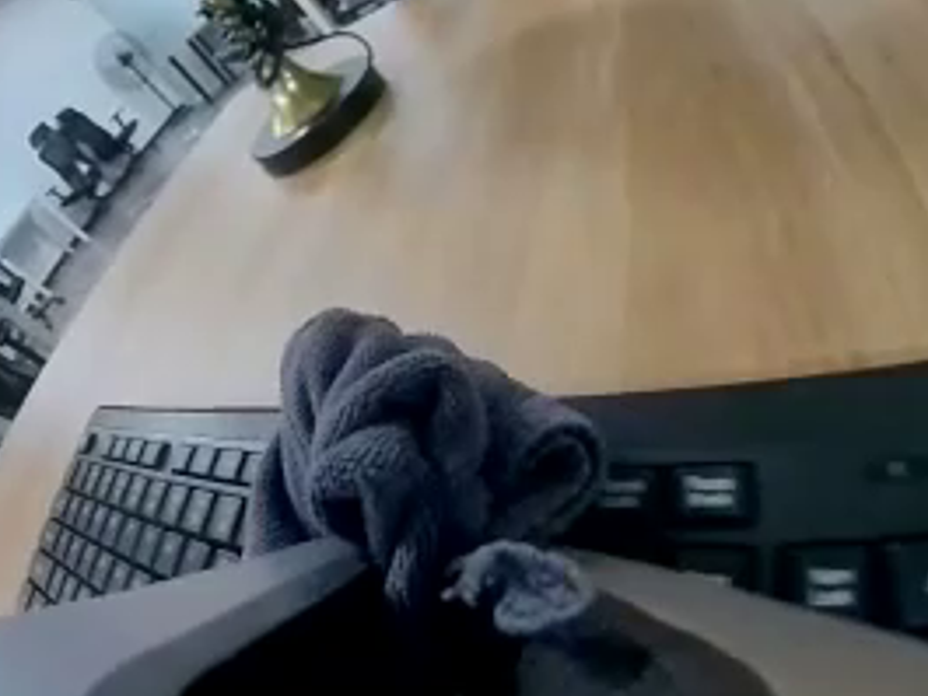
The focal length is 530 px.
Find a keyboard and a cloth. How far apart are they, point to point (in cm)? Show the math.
Keyboard: pixel (915, 505), depth ~ 7.6 cm
Cloth: pixel (407, 449), depth ~ 8.1 cm
Gap in the image plane ~ 9.5 cm
Depth gap = 8.1 - 7.6 = 0.5 cm
Total distance = sqrt(gap in the image plane**2 + depth gap**2) = sqrt(9.5**2 + 0.5**2) = 9.5 cm
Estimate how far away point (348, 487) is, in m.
0.08
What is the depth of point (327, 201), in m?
0.33
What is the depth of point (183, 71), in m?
5.14
